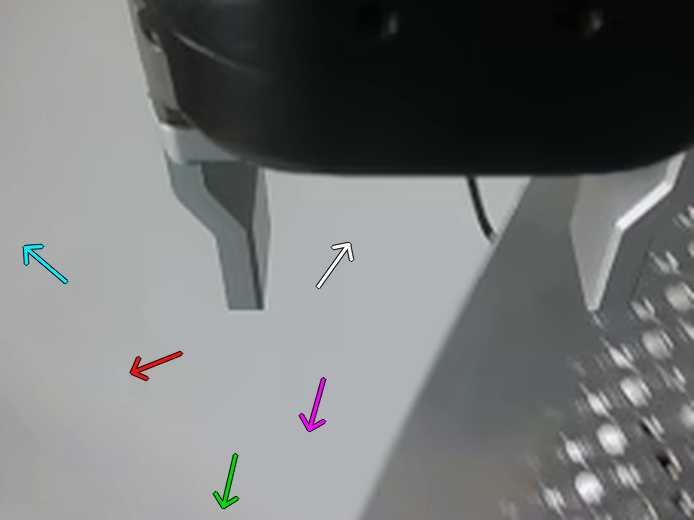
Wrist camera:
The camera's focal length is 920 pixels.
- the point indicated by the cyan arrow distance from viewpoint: 112.7 centimeters
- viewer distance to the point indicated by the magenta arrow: 103.6 centimeters
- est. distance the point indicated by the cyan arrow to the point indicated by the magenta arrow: 41.3 centimeters
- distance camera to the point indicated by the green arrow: 103.6 centimeters
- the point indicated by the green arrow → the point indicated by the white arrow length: 32.6 centimeters
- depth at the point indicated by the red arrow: 107.9 centimeters
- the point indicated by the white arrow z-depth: 106.6 centimeters
